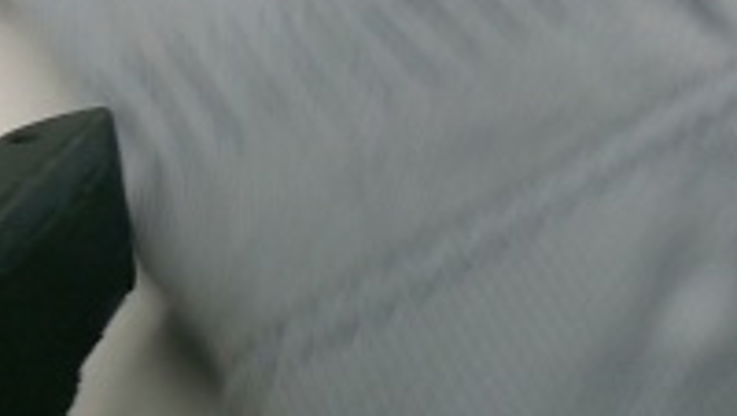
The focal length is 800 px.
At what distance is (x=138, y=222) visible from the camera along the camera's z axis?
0.314 ft

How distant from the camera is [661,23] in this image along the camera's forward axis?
0.098 m

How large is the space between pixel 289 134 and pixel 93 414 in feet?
0.141

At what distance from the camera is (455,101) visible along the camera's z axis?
95 millimetres

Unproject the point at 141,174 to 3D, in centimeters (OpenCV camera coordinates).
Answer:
(-2.7, -0.4, 9.6)

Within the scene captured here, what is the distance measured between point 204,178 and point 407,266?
2.6 centimetres

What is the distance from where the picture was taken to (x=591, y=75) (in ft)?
0.315

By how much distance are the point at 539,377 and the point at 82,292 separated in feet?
0.157

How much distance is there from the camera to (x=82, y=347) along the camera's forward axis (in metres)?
0.083

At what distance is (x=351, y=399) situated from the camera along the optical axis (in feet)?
0.275

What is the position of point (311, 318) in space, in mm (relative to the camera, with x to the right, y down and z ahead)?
(-6, 12, 86)

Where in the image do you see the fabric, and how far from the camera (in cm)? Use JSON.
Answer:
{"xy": [528, 16], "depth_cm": 9.9}

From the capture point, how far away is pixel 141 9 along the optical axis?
0.102 m

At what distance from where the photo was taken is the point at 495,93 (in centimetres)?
9.6

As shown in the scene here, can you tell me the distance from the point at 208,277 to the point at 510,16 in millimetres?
48
